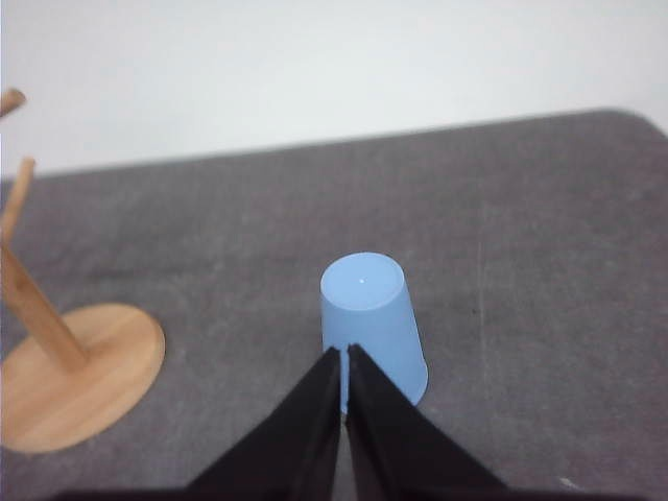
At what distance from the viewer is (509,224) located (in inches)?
20.17

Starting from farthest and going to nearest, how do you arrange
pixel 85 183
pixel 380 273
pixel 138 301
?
pixel 85 183, pixel 138 301, pixel 380 273

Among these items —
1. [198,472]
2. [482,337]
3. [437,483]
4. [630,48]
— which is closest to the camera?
[437,483]

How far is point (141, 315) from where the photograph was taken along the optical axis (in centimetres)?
45.7

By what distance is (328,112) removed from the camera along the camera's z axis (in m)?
0.695

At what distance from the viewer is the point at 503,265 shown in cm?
46.5

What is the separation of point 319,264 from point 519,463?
26.5 cm

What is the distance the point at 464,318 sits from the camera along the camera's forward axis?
1.374 feet

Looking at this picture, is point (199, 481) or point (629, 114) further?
point (629, 114)

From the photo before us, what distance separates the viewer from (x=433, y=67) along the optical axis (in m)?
0.655

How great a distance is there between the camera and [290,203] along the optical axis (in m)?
0.599

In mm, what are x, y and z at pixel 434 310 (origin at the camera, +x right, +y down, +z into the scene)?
(84, 56, 431)

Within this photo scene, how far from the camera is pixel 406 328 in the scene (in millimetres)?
323

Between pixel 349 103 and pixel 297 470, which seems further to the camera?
pixel 349 103

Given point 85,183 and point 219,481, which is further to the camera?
point 85,183

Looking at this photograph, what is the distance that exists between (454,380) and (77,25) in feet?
2.109

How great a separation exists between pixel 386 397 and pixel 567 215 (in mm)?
484

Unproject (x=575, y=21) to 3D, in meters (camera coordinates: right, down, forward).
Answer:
(0.303, -0.297, 0.617)

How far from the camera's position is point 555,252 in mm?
471

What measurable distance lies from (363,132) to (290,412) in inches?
25.97

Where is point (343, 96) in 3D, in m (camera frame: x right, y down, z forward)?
(0.001, -0.220, 0.680)

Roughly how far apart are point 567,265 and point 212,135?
0.525 metres

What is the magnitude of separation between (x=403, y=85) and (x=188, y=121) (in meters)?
0.320
